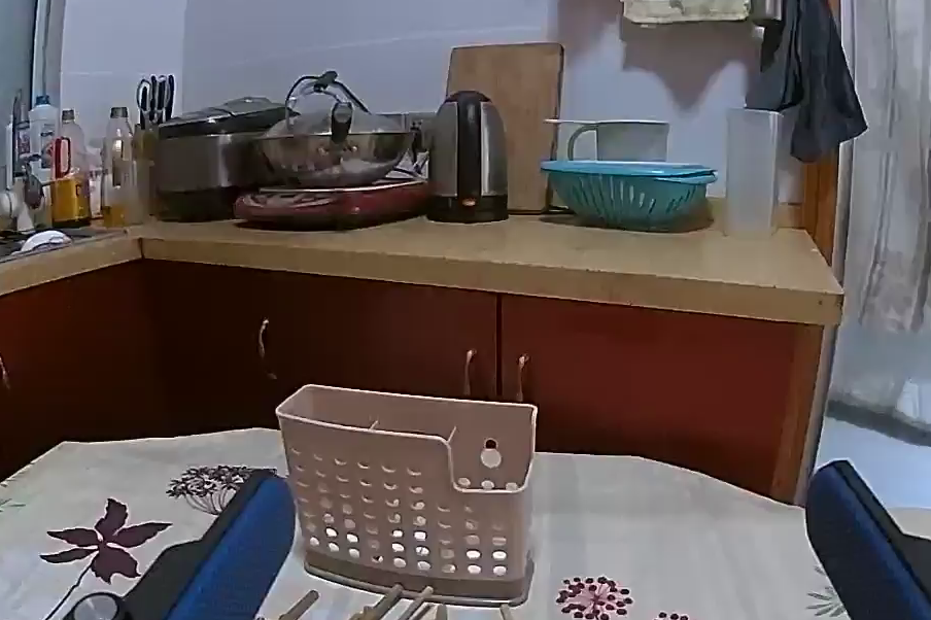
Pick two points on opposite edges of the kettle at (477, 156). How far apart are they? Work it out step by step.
True size ≈ 13.9 cm
Edges: (428, 156), (506, 156)
Size in the image = 506 - 428 = 78 px
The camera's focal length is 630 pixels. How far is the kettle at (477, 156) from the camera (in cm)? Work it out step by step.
Distance from the camera = focal length × true size / size in the image = 630 × 13.9 / 78 = 112.3 cm
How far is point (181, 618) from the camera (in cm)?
6.7
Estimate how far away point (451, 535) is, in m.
0.43
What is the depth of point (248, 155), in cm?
117.3
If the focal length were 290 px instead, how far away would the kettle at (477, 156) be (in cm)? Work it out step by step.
Distance from the camera = focal length × true size / size in the image = 290 × 13.9 / 78 = 51.7 cm
